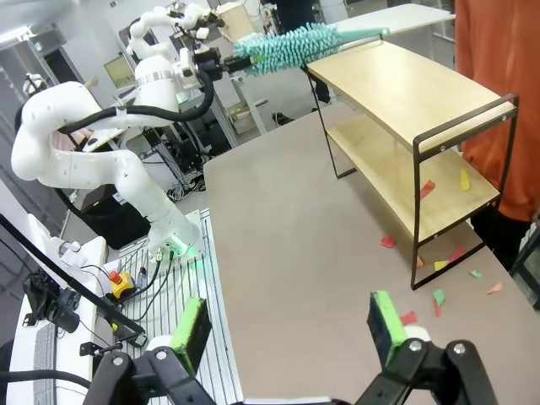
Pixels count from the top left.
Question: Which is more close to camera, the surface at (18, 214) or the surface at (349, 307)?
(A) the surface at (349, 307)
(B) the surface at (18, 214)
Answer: A

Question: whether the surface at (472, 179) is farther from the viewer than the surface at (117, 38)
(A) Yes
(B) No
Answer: B

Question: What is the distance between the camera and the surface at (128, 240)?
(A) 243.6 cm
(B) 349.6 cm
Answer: A

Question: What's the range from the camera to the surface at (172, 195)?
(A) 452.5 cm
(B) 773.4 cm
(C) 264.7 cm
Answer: C

